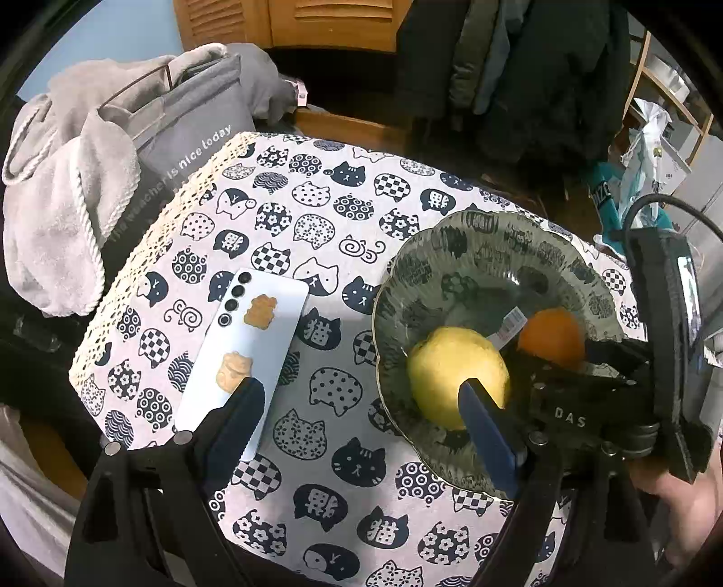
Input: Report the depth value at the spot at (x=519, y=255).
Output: around 25.9 centimeters
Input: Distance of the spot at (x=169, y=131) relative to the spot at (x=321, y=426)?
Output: around 36.6 centimeters
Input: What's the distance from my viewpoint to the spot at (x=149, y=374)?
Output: around 19.4 centimeters
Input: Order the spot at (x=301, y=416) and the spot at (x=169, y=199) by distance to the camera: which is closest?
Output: the spot at (x=301, y=416)
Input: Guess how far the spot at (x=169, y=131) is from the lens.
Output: around 22.8 centimeters
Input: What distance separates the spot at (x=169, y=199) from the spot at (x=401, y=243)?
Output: around 28.9 centimeters
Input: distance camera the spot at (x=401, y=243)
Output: around 26.7 centimeters
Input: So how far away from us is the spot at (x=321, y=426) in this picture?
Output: around 19.7 centimeters
